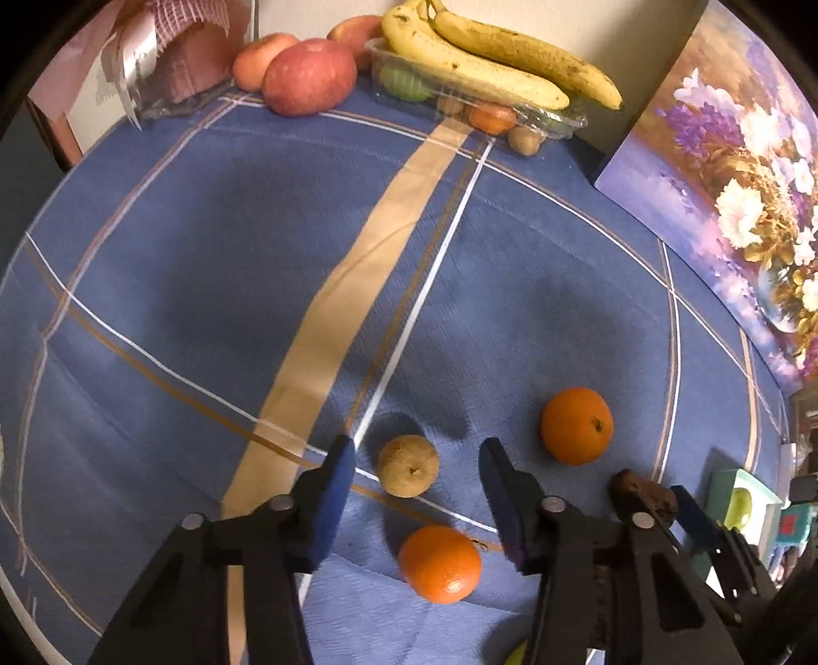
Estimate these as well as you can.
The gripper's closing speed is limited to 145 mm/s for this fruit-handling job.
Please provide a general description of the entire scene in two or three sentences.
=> A black two-fingered gripper reaches over a surface covered with a blue cloth patterned with tan and white stripes. A small tan round object lies between the fingers, with orange fruits nearby, while bananas and other fruits are gathered at the far edge. A floral painting stands on the right side.
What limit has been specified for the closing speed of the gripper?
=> 145 mm/s
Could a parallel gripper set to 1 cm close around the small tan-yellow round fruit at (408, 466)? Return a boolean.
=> False
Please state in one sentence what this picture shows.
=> The picture shows a black gripper above a blue striped cloth with several pieces of fruit on it and a floral painting to the right.
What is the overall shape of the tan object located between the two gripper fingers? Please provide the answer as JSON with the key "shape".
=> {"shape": "round"}
